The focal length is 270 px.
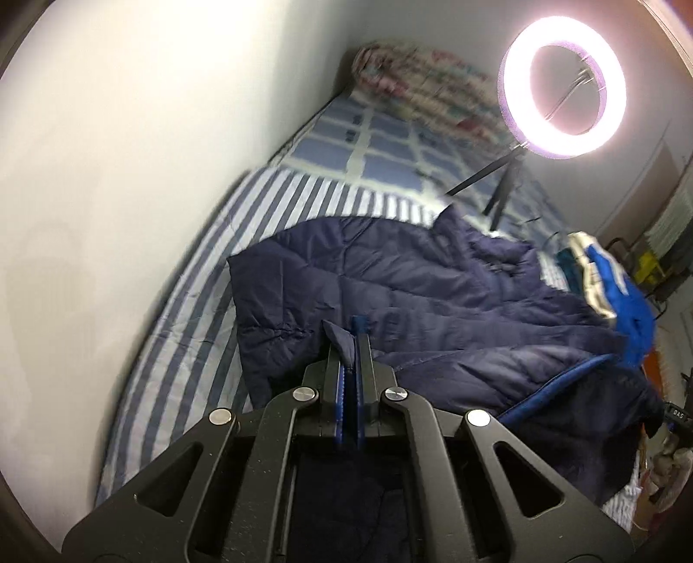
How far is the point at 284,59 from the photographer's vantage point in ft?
1.01

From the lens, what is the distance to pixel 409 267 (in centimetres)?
30.3

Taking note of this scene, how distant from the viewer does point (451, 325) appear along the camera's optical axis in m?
0.26

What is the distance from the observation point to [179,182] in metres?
0.20

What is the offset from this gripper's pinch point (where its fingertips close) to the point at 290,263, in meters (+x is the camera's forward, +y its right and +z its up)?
(0.121, -0.054, 0.046)

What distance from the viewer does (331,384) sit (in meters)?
0.08

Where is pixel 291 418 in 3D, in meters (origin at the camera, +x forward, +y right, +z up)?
(0.066, -0.016, -0.040)

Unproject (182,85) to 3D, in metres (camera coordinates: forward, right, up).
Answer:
(0.141, -0.131, 0.152)

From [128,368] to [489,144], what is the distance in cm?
120.0

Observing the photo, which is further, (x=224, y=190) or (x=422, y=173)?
(x=422, y=173)

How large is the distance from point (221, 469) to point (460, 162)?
0.86 meters

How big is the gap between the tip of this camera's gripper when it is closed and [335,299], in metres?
0.11

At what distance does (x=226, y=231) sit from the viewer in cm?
29.0

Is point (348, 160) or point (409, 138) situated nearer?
point (348, 160)

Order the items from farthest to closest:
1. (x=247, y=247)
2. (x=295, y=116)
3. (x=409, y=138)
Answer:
(x=409, y=138), (x=295, y=116), (x=247, y=247)

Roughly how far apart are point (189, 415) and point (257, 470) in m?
0.17

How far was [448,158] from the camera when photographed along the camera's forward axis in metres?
0.70

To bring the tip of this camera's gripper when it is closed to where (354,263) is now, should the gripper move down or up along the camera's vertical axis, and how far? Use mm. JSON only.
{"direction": "up", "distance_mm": 47}

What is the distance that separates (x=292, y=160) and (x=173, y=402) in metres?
0.44

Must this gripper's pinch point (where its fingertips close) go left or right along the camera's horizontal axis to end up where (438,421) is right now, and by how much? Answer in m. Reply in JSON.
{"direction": "right", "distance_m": 0.027}

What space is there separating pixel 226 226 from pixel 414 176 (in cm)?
41.4

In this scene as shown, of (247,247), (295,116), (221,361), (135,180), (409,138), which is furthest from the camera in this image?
(409,138)

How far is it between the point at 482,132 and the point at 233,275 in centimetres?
102.9

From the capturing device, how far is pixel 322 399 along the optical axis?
0.252 ft

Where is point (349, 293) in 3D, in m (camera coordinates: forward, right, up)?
(0.251, 0.002, -0.017)

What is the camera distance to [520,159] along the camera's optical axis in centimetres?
37.5
